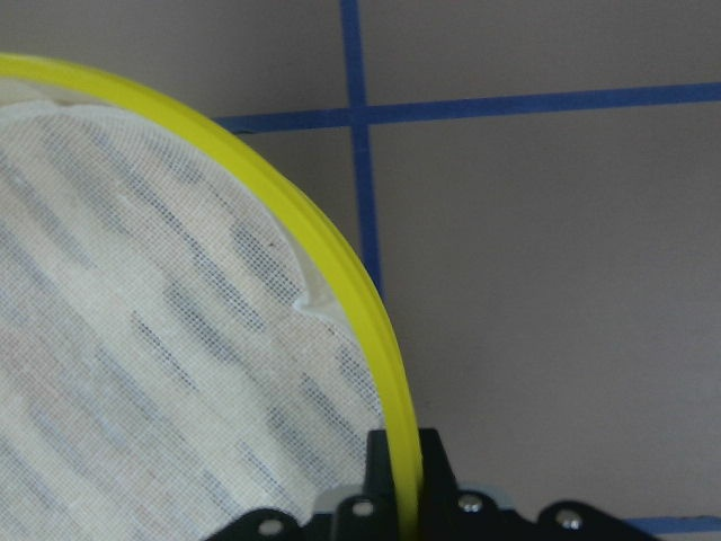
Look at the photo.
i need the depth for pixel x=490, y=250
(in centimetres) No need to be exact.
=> Approximately 28 centimetres.
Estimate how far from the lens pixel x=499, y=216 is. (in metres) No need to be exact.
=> Approximately 0.28 metres.
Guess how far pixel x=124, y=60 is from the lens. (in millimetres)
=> Approximately 288 millimetres.
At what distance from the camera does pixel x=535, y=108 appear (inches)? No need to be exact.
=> Approximately 11 inches.
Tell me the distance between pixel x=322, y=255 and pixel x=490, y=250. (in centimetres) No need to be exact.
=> Approximately 16 centimetres.
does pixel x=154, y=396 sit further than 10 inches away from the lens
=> No.
